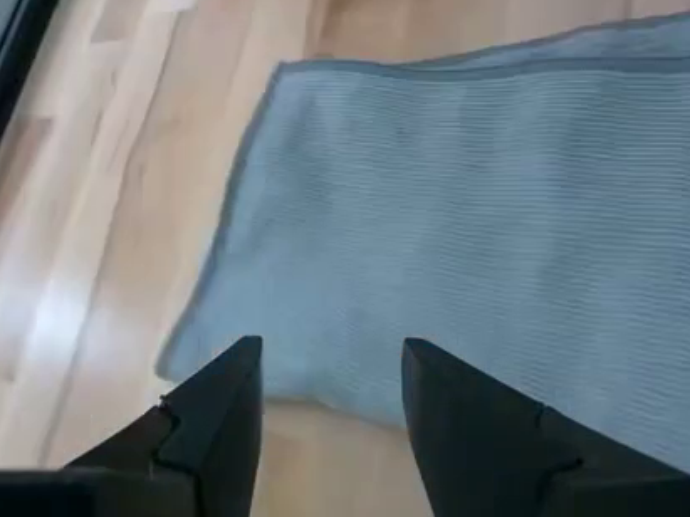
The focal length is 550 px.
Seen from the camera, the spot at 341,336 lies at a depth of 21 cm.
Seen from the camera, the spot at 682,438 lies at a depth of 16 cm.
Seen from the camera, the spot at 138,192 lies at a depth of 28 cm.
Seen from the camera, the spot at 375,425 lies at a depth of 20 cm.
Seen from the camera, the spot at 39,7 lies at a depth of 36 cm.
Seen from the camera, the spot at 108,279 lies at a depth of 27 cm.
